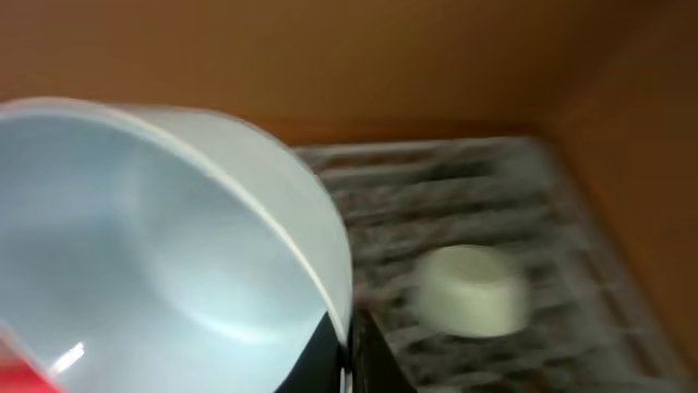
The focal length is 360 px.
Q: What's the camera depth reading for the point at x=141, y=333 (m)?
A: The camera sees the point at x=141, y=333 at a depth of 0.131 m.
Q: Is it the point at x=459, y=287 or the light blue bowl at x=164, y=251 that's closer to the camera?
A: Of the point at x=459, y=287 and the light blue bowl at x=164, y=251, the one in front from the camera's view is the light blue bowl at x=164, y=251.
Q: Give me the depth of the point at x=502, y=356. Measure in m.
A: From where the picture was taken, the point at x=502, y=356 is about 0.422 m away.
Q: Please report the distance between the lens and the point at x=541, y=322. Measure in m.
A: In this image, the depth of the point at x=541, y=322 is roughly 0.451 m.
Q: Out of the point at x=334, y=110 and the point at x=159, y=347, which is closer in?
A: Comparing how far the point at x=334, y=110 and the point at x=159, y=347 are from the camera, the nearer is the point at x=159, y=347.
Q: Find the depth of the point at x=50, y=34. Measure in m.
A: The point at x=50, y=34 lies at roughly 0.374 m from the camera.
Q: How far is the light blue bowl at x=164, y=251 from the point at x=459, y=287 (m)?
A: The straight-line distance between the light blue bowl at x=164, y=251 and the point at x=459, y=287 is 0.294 m.
Q: The point at x=141, y=333 from the point at x=159, y=347, distance (m)?
A: The point at x=141, y=333 and the point at x=159, y=347 are 0.009 m apart.
